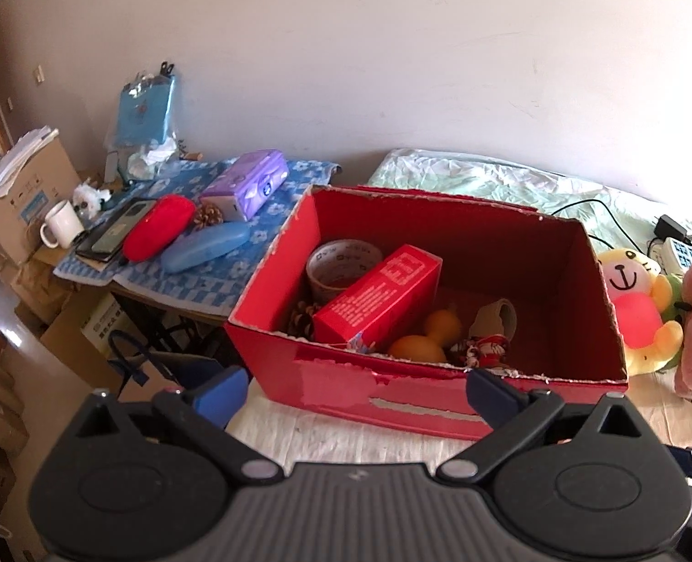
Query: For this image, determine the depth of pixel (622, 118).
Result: 17.7 inches
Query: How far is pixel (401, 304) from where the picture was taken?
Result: 12.2 inches
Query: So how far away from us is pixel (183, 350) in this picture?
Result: 44.0 inches
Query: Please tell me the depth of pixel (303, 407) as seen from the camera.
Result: 12.5 inches
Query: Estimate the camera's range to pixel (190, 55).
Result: 26.2 inches
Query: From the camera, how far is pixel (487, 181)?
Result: 23.2 inches
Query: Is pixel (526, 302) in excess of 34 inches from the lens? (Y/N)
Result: N
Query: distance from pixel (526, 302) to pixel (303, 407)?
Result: 11.6 inches
